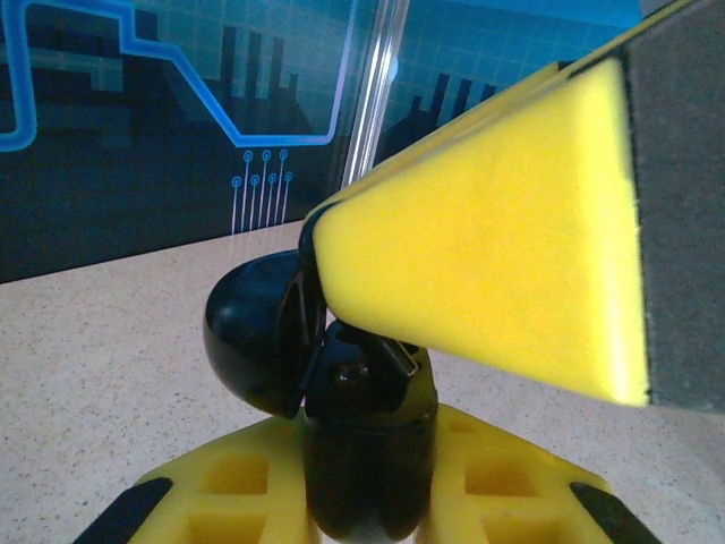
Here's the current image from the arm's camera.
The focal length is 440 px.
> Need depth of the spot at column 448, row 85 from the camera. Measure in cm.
74.9cm
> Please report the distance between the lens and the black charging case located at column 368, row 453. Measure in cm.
5.7cm
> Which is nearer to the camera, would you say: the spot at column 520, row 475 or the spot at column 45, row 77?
the spot at column 520, row 475
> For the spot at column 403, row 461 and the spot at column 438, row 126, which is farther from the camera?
the spot at column 438, row 126
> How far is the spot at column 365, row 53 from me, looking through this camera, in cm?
78.2cm
